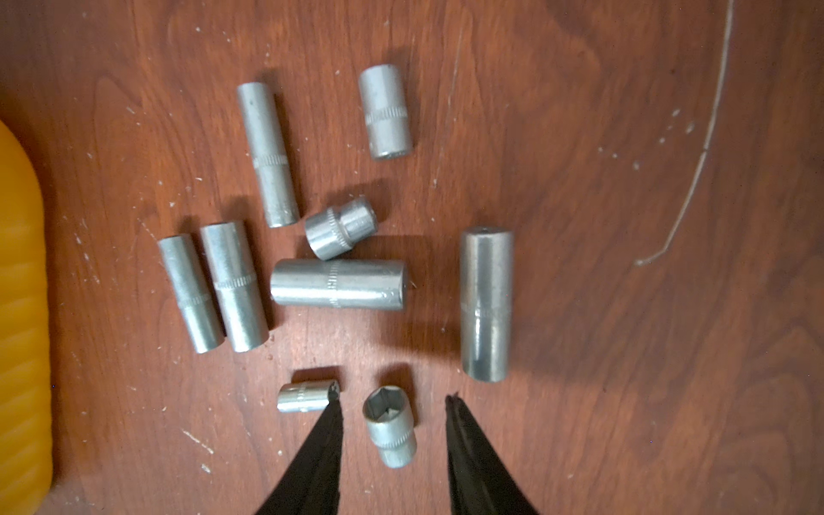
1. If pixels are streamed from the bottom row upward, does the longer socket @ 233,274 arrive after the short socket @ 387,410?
Yes.
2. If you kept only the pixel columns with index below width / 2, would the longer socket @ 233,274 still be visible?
Yes.
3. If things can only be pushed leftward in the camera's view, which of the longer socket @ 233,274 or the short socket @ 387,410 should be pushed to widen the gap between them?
The longer socket.
